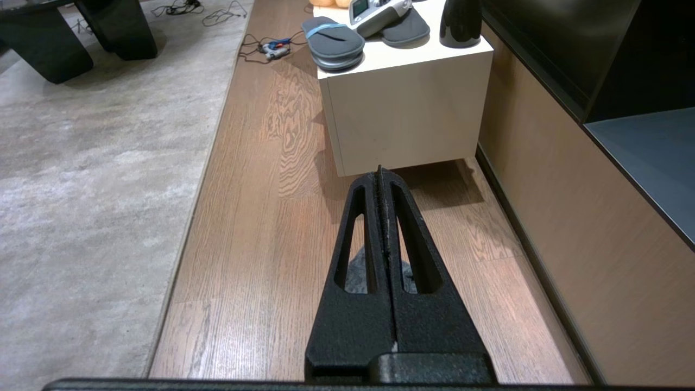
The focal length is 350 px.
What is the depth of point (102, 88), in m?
1.712
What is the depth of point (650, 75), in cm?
51.7
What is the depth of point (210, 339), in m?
0.791
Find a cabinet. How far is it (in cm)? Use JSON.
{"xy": [408, 108], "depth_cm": 81.1}
